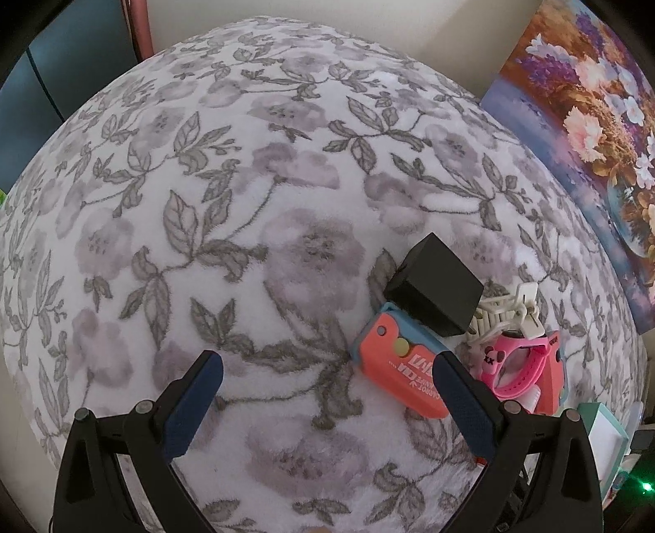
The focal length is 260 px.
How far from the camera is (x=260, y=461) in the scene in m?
0.111

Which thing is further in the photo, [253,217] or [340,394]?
[253,217]

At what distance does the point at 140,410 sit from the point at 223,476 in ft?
0.292

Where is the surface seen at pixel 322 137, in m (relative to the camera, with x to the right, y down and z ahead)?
(-0.004, -0.109, 0.195)

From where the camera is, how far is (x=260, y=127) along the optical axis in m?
0.192

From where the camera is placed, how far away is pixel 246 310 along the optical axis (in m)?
0.141

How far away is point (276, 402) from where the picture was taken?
0.411 ft

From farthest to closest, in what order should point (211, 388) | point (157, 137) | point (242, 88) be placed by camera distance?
point (242, 88) → point (157, 137) → point (211, 388)

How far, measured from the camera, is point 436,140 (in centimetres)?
21.8

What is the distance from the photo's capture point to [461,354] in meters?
0.148

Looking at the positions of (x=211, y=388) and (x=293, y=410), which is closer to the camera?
(x=211, y=388)

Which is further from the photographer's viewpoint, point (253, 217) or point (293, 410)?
point (253, 217)

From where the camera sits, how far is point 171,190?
16.2cm

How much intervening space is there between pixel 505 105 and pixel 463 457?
0.422 metres

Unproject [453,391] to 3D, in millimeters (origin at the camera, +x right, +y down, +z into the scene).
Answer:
(52, 50, 85)

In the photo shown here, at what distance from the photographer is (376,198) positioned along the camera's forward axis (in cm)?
17.9

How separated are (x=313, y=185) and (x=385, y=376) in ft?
0.433

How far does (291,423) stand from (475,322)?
134 mm

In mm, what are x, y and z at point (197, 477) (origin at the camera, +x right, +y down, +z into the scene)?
(-80, 127, 99)

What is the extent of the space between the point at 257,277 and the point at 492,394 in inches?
5.30

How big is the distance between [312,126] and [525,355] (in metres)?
0.266

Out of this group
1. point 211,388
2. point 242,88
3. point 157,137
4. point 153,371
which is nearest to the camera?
point 211,388

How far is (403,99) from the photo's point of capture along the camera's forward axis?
23.9 cm
